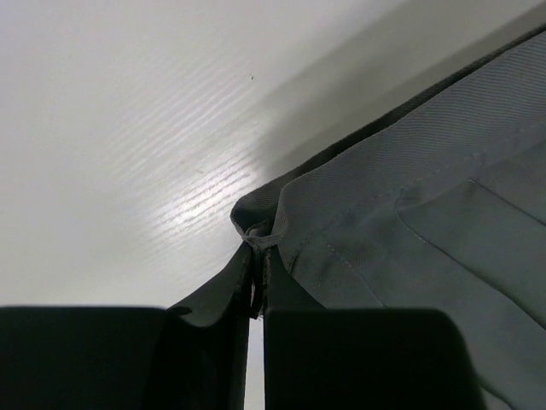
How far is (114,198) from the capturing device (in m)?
0.220

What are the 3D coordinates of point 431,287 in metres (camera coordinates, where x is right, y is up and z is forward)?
(0.095, -0.047, 0.199)

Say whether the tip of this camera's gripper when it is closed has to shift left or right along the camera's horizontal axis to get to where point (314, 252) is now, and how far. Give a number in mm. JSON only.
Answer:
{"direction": "right", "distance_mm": 31}

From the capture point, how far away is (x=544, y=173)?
180mm

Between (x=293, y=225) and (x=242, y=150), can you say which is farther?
(x=242, y=150)

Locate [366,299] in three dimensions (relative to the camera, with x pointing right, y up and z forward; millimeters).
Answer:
(57, -56, 206)

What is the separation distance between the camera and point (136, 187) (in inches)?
8.54

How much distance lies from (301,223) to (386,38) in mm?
114

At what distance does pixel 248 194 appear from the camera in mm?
200

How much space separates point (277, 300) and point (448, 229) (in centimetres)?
14.8

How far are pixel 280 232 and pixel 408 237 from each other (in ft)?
0.279

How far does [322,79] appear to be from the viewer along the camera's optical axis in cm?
19.4

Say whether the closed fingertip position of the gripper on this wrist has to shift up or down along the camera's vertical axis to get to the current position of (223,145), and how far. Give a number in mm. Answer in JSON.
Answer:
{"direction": "up", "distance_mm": 55}

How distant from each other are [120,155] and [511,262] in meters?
0.244

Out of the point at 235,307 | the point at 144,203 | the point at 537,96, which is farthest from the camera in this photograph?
the point at 144,203

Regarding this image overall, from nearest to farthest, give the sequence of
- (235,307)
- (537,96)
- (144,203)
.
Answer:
(235,307)
(537,96)
(144,203)

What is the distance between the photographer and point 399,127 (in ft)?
0.588

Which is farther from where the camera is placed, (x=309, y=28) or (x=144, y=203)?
(x=144, y=203)

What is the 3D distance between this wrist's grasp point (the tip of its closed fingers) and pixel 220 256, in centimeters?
8.2

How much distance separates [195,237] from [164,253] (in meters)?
0.025

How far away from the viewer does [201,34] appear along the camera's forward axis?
193 mm

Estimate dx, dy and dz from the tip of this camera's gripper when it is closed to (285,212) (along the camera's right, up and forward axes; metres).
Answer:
(0.012, 0.015, 0.026)

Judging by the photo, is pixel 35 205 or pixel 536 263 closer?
pixel 536 263

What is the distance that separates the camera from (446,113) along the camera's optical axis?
0.174 m

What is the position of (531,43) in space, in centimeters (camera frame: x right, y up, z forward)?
(12.8, 8.1, 16.4)

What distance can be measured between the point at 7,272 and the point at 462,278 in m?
0.306

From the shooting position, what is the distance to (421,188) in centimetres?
19.0
